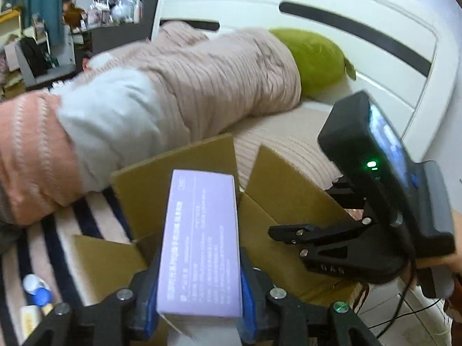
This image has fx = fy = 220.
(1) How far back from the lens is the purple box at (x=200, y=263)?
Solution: 9.8 cm
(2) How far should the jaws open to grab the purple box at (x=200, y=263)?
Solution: 3.8 cm
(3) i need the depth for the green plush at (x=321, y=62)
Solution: 41.5 cm
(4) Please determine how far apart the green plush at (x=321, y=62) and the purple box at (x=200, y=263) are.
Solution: 58.7 cm
